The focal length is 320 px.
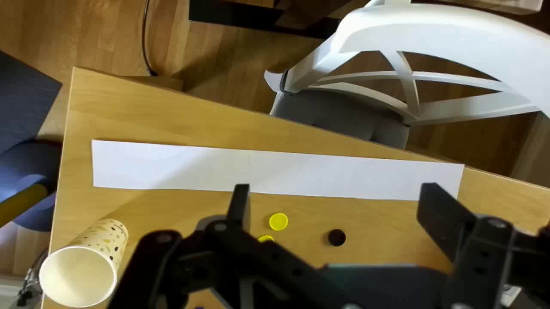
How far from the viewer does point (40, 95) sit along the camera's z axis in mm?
1128

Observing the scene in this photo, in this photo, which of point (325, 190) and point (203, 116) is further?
point (325, 190)

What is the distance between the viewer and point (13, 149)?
111.2 centimetres

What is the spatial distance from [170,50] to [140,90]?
2.401 ft

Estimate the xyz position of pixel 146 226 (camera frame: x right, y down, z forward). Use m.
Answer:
(-0.213, 0.115, 0.516)

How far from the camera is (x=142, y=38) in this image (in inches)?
43.43

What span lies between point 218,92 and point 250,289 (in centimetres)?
113.3

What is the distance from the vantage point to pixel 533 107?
0.507m

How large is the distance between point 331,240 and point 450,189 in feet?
0.798

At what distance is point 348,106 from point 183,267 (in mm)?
741

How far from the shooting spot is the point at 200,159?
504 mm

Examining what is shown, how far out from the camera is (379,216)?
0.580 metres

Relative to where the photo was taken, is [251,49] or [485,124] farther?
[485,124]

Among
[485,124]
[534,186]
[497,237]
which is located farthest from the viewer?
[485,124]

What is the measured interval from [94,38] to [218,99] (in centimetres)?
46.6

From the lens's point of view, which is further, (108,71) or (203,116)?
(108,71)

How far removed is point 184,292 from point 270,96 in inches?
44.33

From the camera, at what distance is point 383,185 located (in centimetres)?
56.7

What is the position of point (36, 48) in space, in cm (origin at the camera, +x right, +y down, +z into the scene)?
(-82.1, -37.0, 108.1)

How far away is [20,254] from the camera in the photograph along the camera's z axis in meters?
1.266

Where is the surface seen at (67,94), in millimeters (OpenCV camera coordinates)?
(-753, -224, 1138)

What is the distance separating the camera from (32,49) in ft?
3.543

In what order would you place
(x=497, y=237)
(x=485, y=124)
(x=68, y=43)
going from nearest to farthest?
(x=497, y=237) → (x=68, y=43) → (x=485, y=124)
